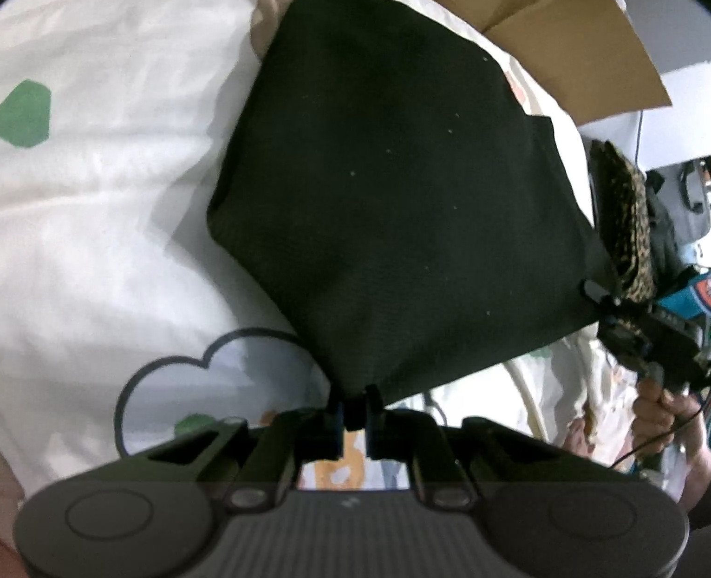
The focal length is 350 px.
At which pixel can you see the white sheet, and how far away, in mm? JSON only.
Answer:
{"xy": [98, 219], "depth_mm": 122}

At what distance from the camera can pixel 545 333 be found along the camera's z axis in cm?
24.5

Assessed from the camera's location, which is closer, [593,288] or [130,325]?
[130,325]

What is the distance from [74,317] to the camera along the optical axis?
0.11 meters

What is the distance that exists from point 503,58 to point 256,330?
431 millimetres

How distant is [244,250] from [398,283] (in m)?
0.08

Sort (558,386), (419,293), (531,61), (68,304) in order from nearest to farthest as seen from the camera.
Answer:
(68,304) → (419,293) → (558,386) → (531,61)

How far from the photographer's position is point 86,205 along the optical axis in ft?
0.39

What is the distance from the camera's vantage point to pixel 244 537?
0.143 feet

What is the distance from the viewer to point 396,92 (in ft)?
0.66

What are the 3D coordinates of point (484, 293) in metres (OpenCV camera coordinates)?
(0.086, 0.002, 0.217)

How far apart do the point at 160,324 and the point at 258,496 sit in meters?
0.11

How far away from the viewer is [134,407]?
0.12m

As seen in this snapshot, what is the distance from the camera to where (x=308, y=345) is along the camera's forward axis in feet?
0.49

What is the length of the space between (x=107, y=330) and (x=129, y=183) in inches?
2.70

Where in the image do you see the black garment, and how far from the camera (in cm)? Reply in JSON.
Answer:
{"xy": [395, 209], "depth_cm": 18.8}

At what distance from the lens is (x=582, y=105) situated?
0.39 metres

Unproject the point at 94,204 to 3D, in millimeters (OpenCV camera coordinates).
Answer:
(-121, -42, 121)

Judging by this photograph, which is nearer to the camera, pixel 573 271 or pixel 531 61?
pixel 573 271
